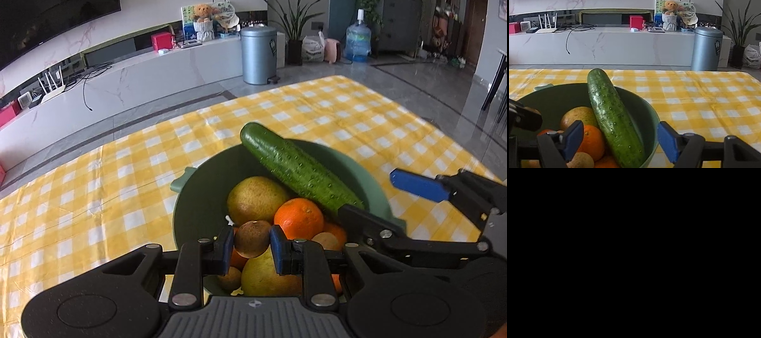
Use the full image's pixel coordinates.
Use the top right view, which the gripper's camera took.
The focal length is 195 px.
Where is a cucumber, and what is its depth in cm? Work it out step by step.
Pixel: (613, 116)
Edge pixels: (599, 126), (629, 113)
Apparent size = sqrt((629 - 599)^2 + (126 - 113)^2) = 33 px
True size ≈ 3.8 cm
Distance = focal length * true size / apparent size = 195 * 3.8 / 33 = 22.5 cm
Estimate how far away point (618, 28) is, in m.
1.789
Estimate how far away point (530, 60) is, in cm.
175.7
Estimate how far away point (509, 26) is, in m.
1.784
